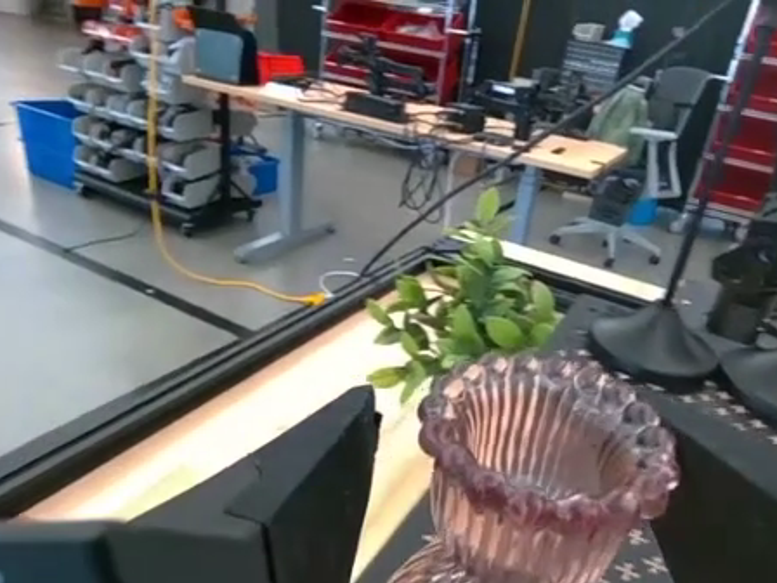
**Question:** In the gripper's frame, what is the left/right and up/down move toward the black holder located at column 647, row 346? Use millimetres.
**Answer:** 89 millimetres right, 57 millimetres down.

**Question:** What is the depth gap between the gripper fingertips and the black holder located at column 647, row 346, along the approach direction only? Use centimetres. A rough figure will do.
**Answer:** 17 centimetres.

